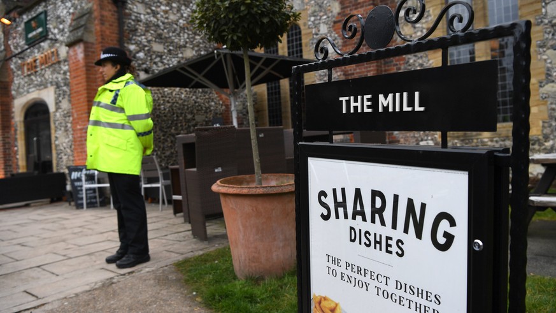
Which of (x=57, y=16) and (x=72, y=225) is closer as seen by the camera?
(x=72, y=225)

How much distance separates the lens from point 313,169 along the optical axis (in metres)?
1.77

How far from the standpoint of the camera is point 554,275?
3.04 metres

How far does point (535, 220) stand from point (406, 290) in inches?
177

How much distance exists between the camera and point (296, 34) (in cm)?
977

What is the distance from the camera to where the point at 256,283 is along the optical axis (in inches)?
124

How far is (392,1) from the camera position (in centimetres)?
766

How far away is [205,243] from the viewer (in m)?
4.46

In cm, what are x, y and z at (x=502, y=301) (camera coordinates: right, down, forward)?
(67, 43, 121)

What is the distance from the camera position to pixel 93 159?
3752mm

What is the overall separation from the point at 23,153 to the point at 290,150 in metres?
9.00

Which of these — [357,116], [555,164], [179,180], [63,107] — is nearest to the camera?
[357,116]

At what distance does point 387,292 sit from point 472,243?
39 centimetres

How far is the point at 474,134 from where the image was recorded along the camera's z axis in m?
7.07

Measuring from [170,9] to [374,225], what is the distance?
30.6 ft

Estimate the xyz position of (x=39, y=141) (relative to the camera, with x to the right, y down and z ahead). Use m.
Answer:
(-6.42, -0.39, 10.93)

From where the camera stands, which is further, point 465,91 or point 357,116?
point 357,116

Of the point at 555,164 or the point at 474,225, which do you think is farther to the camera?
the point at 555,164

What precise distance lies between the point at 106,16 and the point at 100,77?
4.06ft

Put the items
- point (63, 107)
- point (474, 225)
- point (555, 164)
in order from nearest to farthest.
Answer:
point (474, 225)
point (555, 164)
point (63, 107)

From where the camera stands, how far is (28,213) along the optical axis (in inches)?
307

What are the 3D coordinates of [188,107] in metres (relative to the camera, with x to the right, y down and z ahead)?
(-2.17, -1.19, 9.88)

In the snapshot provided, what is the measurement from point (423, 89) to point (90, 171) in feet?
26.5
